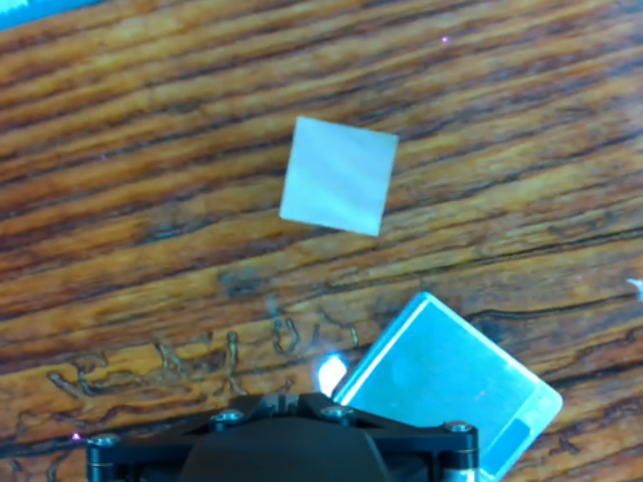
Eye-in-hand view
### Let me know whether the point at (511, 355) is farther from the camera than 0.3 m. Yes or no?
yes

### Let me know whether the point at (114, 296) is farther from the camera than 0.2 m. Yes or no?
yes

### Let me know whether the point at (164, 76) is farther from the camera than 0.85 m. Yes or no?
no

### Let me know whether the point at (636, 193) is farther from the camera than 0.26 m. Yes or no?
yes

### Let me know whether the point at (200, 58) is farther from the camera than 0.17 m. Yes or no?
yes

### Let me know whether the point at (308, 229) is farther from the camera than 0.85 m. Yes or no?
no

